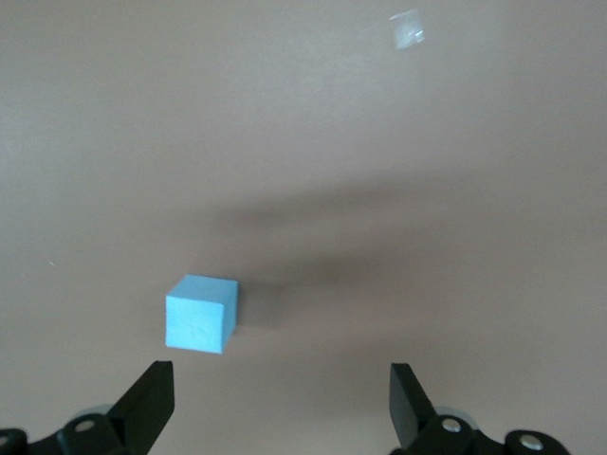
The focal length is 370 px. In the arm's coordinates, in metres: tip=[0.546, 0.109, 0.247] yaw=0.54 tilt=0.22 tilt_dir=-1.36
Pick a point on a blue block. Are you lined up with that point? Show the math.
Blue block: at (200, 314)
Where the gripper would land: (313, 219)
Gap right in the image ≈ -0.116 m
Gap up in the image ≈ -0.087 m
Image right, in the arm's axes = (cos(yaw), sin(yaw)) = (cos(0.54), sin(0.54)) = (0.858, 0.514)
Image up, in the arm's axes = (-sin(yaw), cos(yaw)) = (-0.514, 0.858)
Move = gap right * image right + gap up * image up = -0.116 * (0.858, 0.514) + (-0.087) * (-0.514, 0.858) = (-0.055, -0.134) m
New position = tip + move = (0.546, 0.109) + (-0.055, -0.134) = (0.491, -0.025) m
Length of the move = sqrt((-0.055)^2 + (-0.134)^2) = 0.145 m
Lined up (within 0.02 m)? 0.145 >= 0.02, so no
